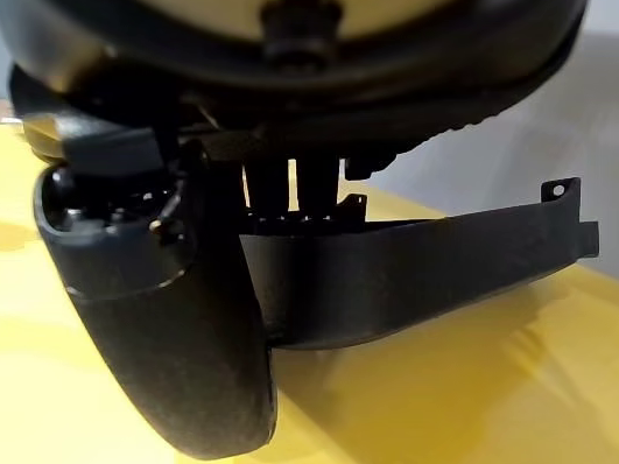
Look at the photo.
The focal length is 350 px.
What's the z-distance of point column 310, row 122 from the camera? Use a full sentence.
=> From the lens, point column 310, row 122 is about 0.063 metres away.
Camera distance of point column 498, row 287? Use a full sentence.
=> Point column 498, row 287 is at a depth of 0.135 metres.
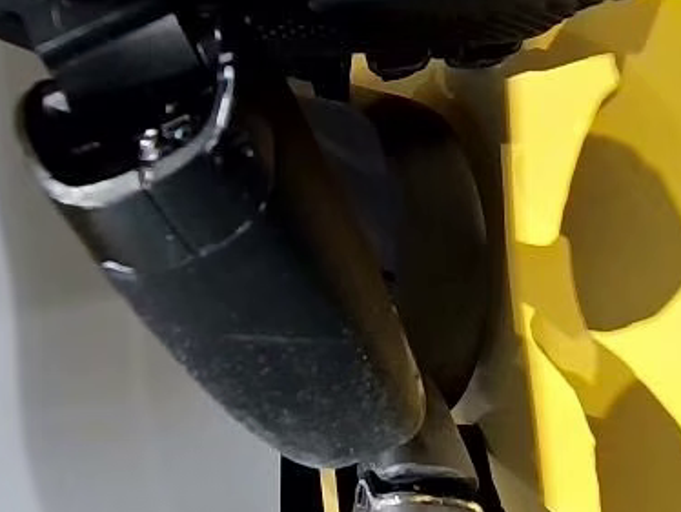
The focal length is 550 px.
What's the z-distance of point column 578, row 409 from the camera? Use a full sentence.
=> From the lens, point column 578, row 409 is about 0.156 metres away.
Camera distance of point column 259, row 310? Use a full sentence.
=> Point column 259, row 310 is at a depth of 0.073 metres.
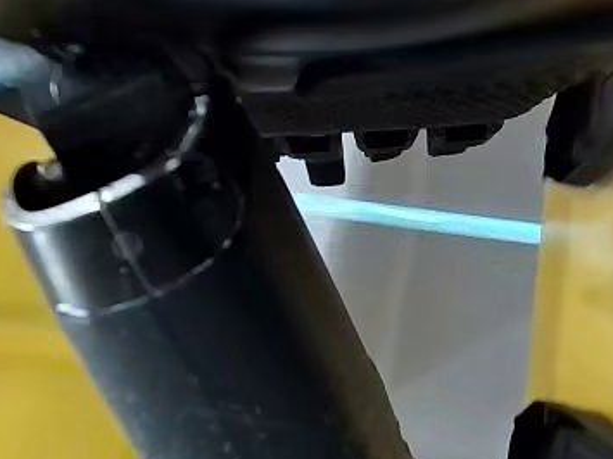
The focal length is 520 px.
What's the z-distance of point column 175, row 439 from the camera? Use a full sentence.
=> From the lens, point column 175, row 439 is about 0.068 metres away.
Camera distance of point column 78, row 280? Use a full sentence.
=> Point column 78, row 280 is at a depth of 0.062 metres.
